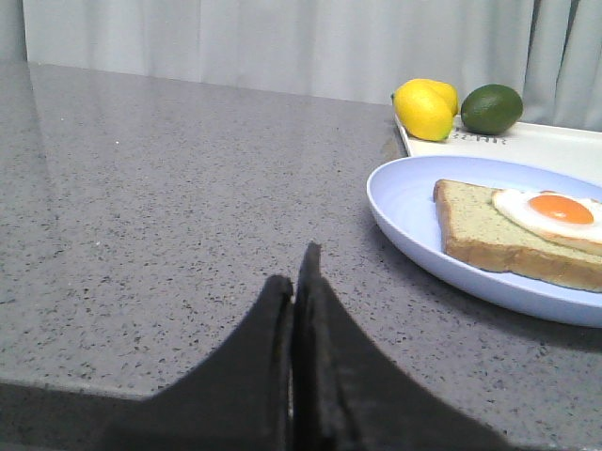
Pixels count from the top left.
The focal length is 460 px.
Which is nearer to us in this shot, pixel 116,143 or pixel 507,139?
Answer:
Pixel 116,143
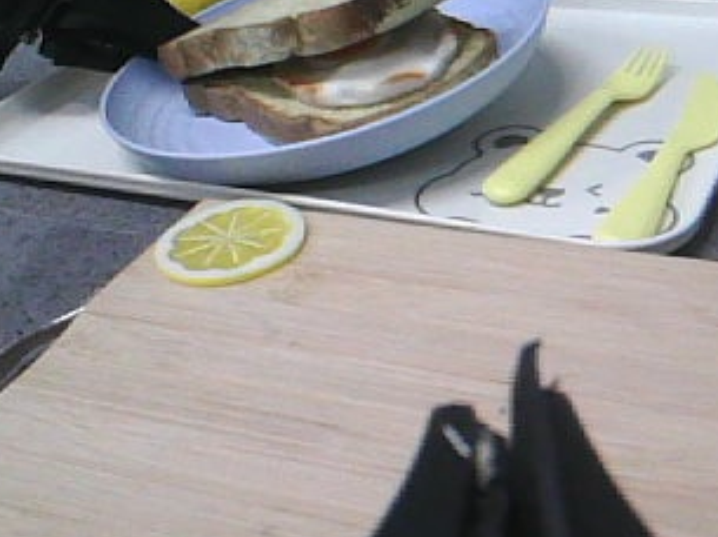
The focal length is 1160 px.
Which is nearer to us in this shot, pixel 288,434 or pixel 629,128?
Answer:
Pixel 288,434
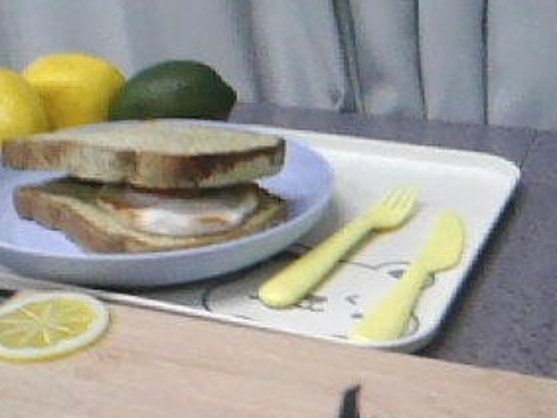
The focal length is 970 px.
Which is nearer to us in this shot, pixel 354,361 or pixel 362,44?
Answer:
Pixel 354,361
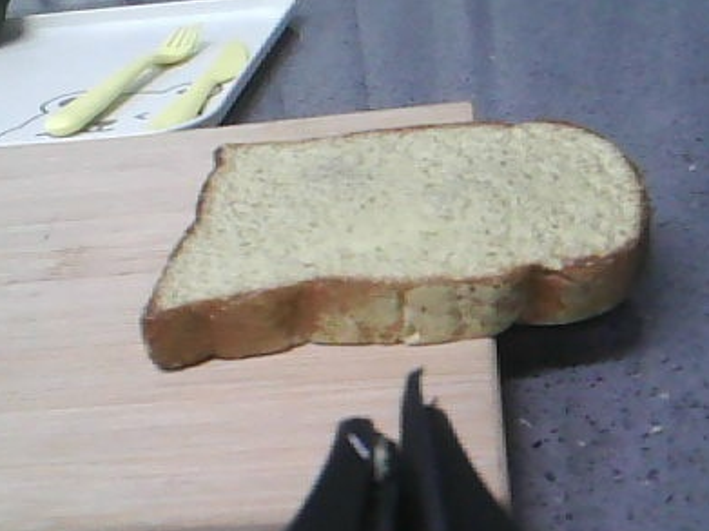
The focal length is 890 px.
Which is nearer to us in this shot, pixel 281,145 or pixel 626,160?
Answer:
Pixel 626,160
